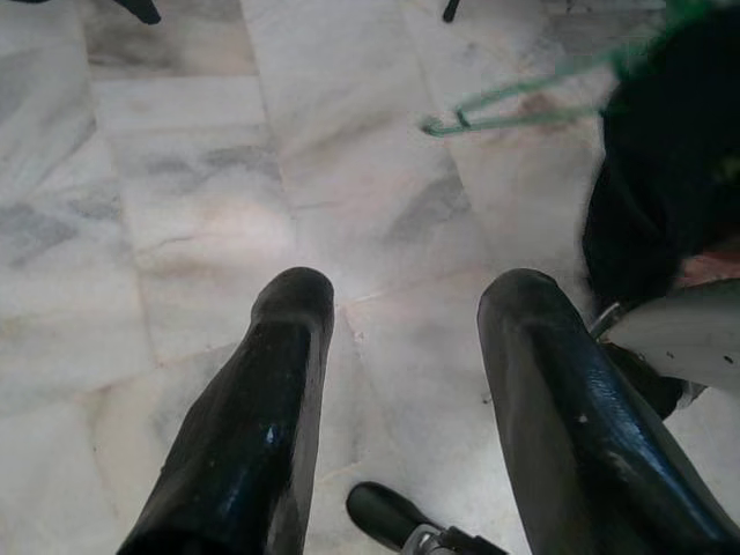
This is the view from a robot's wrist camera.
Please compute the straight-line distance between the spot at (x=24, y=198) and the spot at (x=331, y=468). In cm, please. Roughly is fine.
A string stretched from the spot at (x=24, y=198) to the spot at (x=331, y=468) would measure 68 cm.
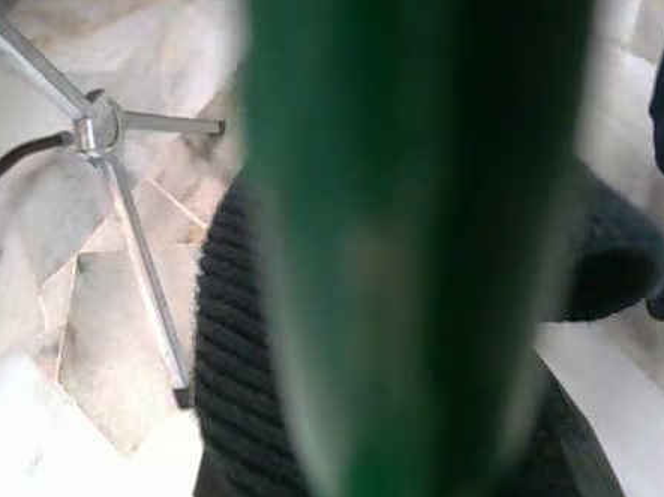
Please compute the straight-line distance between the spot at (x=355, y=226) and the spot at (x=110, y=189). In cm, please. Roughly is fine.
A string stretched from the spot at (x=355, y=226) to the spot at (x=110, y=189) would measure 66 cm.
